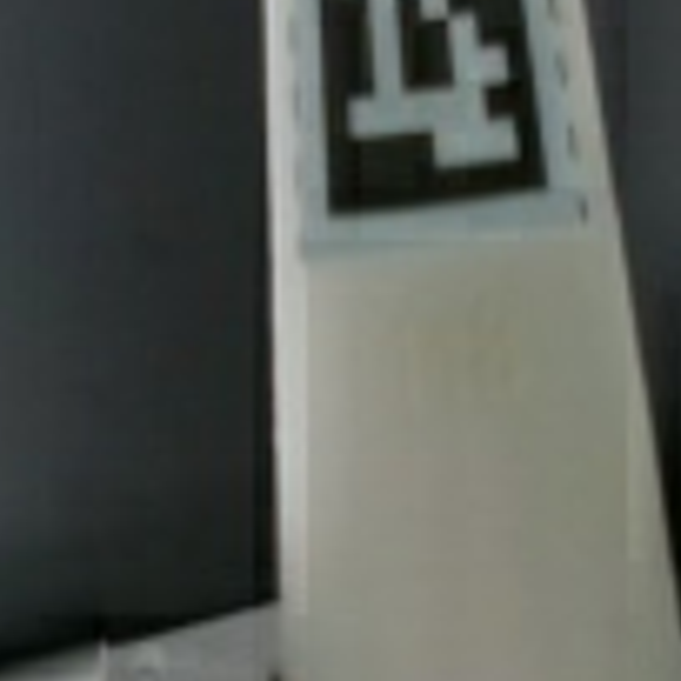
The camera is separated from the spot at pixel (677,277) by 356mm.
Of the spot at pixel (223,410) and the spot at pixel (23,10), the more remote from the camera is the spot at pixel (223,410).
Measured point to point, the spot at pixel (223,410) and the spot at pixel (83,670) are 104mm apart.
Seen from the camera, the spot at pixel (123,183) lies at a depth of 313mm.
